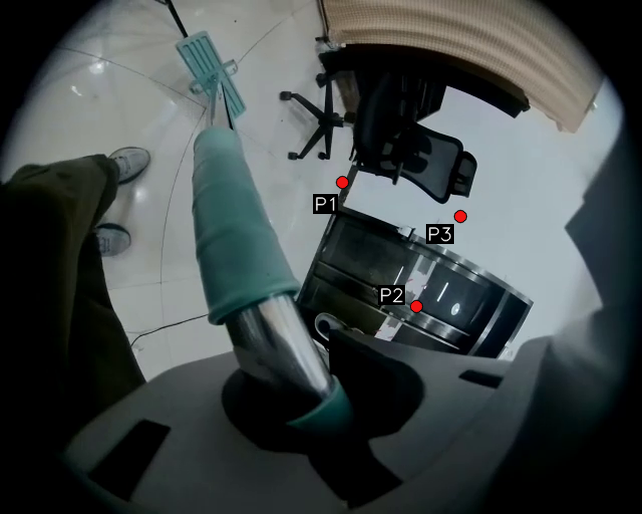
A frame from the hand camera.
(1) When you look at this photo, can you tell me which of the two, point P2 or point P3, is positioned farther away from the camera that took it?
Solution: Point P2.
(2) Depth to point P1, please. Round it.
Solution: 1.7 metres.
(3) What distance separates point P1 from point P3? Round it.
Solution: 1.5 metres.
